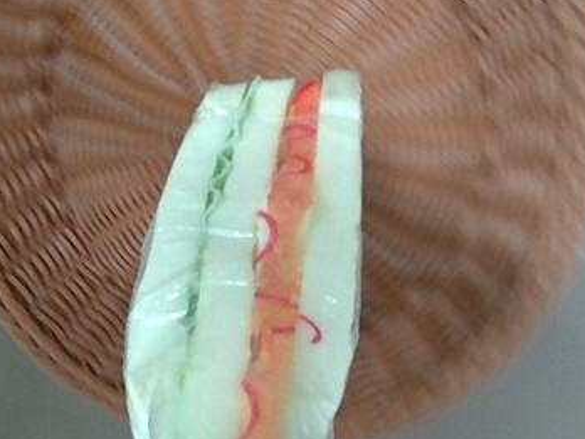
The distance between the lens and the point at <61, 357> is 30 centimetres.
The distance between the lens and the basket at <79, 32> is 32 centimetres.
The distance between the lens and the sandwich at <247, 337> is 14 centimetres.
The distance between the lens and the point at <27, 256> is 32 centimetres.
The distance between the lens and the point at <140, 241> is 33 centimetres.
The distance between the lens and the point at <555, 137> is 27 centimetres.
